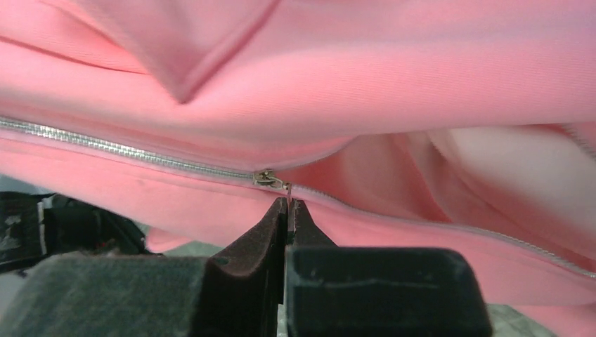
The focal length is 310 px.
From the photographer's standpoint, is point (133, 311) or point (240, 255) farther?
point (240, 255)

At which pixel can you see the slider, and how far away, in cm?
[266,177], 15.9 cm

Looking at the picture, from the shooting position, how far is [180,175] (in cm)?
15.5

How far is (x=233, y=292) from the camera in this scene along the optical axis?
45mm

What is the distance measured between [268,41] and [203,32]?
0.115 ft

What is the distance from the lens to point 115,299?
30 mm

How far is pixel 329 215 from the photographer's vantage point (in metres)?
0.165

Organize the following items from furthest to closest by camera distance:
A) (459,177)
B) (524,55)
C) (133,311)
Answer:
(459,177) → (524,55) → (133,311)

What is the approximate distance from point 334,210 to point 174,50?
0.386 feet

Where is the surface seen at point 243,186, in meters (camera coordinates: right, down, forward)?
(-0.031, 0.010, 0.159)

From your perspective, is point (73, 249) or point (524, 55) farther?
point (73, 249)

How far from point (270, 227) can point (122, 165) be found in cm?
9.7

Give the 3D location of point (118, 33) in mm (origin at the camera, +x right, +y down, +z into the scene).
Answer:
(-88, -64, 143)

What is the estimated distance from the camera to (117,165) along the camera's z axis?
0.503 ft

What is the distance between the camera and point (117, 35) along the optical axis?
0.143m

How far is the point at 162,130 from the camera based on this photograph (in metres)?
0.146

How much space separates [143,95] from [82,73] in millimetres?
31

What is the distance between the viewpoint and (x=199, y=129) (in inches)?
5.54
